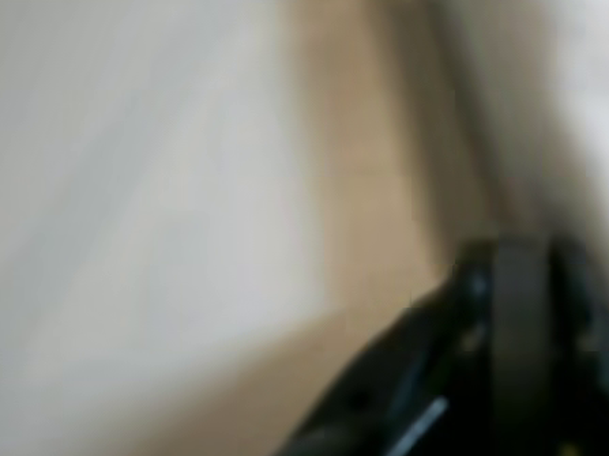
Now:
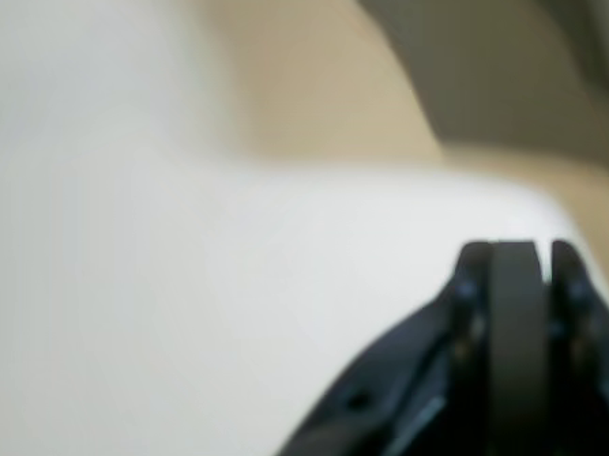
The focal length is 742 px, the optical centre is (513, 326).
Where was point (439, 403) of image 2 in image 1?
on the gripper
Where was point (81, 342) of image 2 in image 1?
out of view
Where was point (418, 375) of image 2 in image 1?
on the gripper
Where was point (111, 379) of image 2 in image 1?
out of view
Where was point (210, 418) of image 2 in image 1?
out of view
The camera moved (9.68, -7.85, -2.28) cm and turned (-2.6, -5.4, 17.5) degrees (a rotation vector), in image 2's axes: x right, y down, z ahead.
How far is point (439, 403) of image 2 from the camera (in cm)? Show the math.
In image 1: it moves with the camera, so can't triangulate
Depth by eye ≈ 8.9 cm
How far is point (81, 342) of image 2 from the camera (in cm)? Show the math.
In image 1: out of view, so can't triangulate
Depth by eye ≈ 15.5 cm
